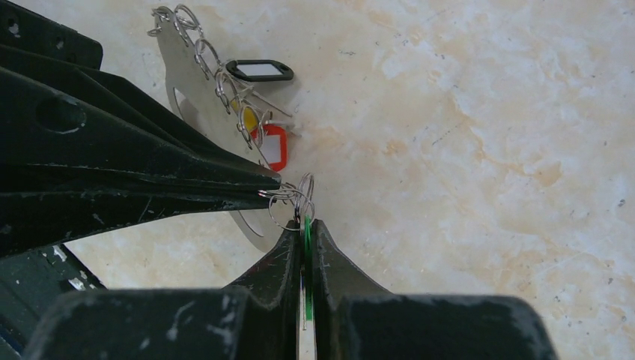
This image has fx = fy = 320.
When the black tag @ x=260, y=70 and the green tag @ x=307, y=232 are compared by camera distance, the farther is the black tag.
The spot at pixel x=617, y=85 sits 229 mm from the camera.
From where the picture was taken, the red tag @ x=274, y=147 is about 212 mm away.
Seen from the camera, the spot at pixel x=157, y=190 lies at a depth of 98 mm.
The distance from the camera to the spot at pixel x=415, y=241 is 225 mm.
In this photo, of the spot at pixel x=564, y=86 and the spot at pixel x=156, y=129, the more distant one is the spot at pixel x=564, y=86.
